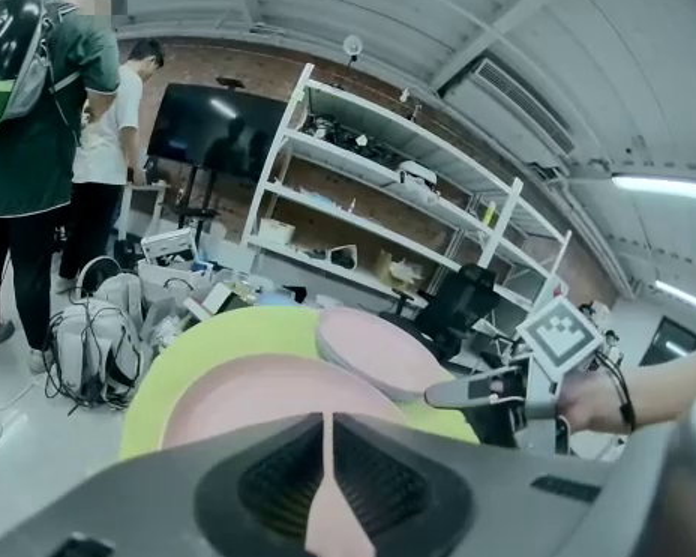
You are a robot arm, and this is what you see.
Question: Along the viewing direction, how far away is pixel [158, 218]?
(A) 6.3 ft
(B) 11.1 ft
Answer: A

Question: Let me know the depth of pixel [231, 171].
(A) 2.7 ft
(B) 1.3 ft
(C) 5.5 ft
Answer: C

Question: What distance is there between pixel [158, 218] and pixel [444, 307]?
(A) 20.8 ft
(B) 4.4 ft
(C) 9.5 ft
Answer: C

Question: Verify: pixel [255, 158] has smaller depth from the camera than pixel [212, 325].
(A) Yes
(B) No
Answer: B

